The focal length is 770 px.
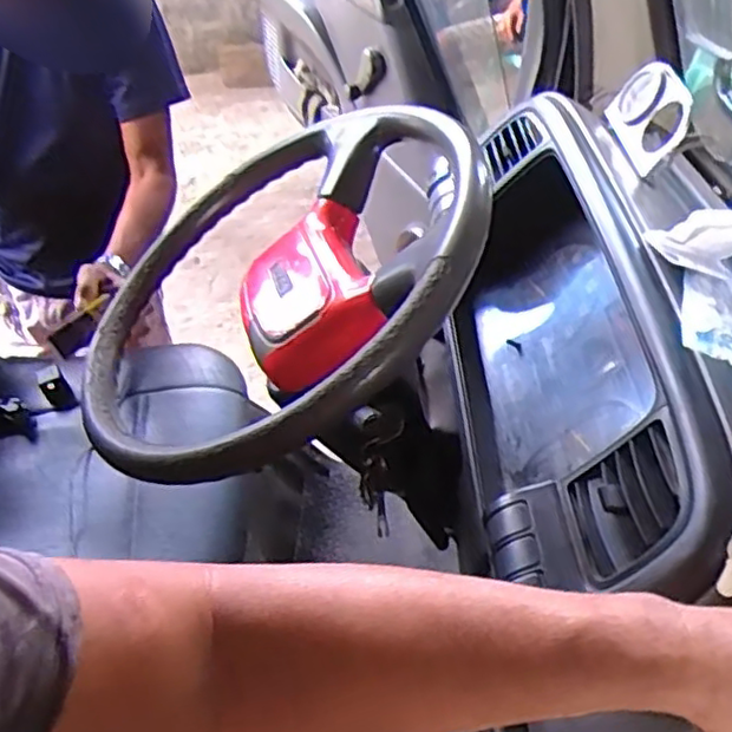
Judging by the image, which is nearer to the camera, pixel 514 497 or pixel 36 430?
pixel 514 497

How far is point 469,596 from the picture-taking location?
40.3 centimetres

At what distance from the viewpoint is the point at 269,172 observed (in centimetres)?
77.7

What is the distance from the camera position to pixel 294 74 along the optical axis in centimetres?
156.2

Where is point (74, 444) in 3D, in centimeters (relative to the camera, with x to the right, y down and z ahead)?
(-33.7, 9.1, 89.3)

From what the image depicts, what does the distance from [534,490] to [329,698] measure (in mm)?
235

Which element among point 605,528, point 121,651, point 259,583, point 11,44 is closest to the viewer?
point 121,651

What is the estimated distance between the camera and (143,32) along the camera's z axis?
104.9 cm

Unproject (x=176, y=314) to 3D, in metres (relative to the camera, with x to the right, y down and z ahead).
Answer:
(-0.613, -0.166, 2.500)

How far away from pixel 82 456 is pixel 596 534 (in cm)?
58.8

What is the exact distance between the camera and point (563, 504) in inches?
21.29

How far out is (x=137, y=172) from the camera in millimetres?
1144

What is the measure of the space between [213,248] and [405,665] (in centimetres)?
233.5

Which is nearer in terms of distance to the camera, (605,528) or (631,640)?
(631,640)

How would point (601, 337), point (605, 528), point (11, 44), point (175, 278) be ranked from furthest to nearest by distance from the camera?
1. point (175, 278)
2. point (11, 44)
3. point (601, 337)
4. point (605, 528)

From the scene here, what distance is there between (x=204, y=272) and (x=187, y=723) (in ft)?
7.680

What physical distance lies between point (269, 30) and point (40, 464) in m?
1.086

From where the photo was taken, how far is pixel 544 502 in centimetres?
54.6

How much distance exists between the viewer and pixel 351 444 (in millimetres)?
696

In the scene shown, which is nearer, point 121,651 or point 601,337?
point 121,651

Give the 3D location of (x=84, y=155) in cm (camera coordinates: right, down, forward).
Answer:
(-42.4, -31.7, 116.4)

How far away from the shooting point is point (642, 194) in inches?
27.80

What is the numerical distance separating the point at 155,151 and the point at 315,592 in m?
0.896
